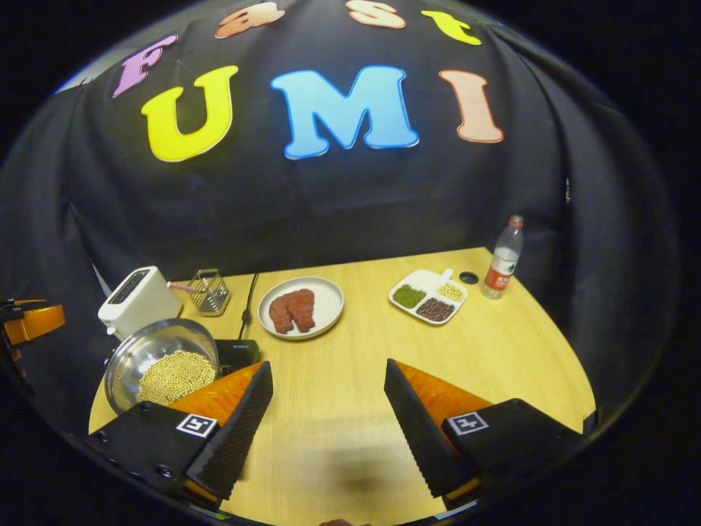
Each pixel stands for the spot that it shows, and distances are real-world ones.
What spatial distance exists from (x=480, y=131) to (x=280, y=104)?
0.577 meters

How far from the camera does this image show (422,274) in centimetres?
59.4

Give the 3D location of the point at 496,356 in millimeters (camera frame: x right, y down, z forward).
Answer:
(282, 194, 349)

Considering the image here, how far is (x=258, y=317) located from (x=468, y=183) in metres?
0.717

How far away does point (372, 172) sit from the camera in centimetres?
59.0

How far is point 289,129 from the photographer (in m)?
0.500

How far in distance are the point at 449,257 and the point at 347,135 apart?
19.58 inches

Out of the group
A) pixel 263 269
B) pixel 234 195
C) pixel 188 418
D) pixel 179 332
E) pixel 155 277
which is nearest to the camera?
pixel 188 418

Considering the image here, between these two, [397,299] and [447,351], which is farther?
[397,299]

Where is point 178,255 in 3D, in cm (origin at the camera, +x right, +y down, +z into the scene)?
(-58.8, -3.4, 65.0)

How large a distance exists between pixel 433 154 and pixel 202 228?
2.390 ft

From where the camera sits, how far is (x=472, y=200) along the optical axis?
2.136 ft

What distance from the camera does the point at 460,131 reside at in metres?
0.529

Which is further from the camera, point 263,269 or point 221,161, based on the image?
point 263,269

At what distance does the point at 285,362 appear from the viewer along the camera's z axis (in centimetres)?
40.2

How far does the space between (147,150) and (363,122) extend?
25.64 inches

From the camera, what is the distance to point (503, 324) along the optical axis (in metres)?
0.414

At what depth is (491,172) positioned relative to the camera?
0.601m

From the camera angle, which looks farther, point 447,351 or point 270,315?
point 270,315

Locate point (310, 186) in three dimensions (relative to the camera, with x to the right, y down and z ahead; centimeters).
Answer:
(-10.4, -23.4, 59.5)

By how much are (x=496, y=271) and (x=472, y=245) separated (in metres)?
0.305

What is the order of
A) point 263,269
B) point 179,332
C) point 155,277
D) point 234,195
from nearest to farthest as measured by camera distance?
point 179,332 → point 155,277 → point 234,195 → point 263,269

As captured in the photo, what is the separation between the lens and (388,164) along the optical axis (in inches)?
22.88
